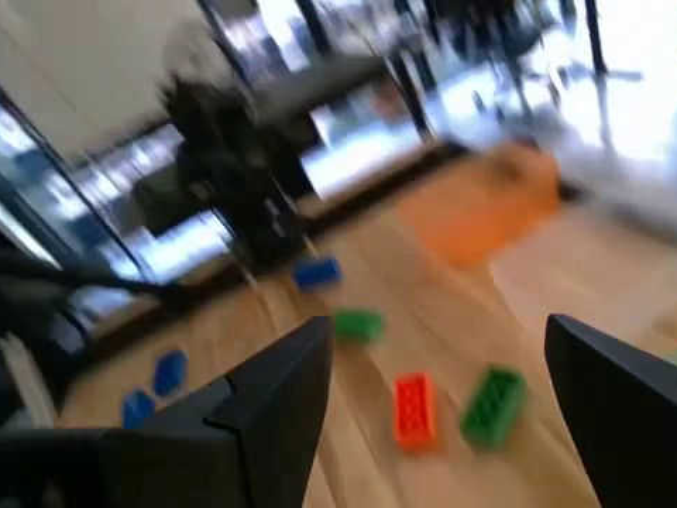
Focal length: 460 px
**In the wrist camera's image, what's the vertical gap between the red block at <413, 411> and the gripper's pointing direction?**
down by 209 millimetres

**Estimate how far from the lens the red block at <413, 411> is.**
roughly 394 millimetres

**How close are the fingertips to the green block at <491, 402>, distance-wise?**
roughly 293 millimetres

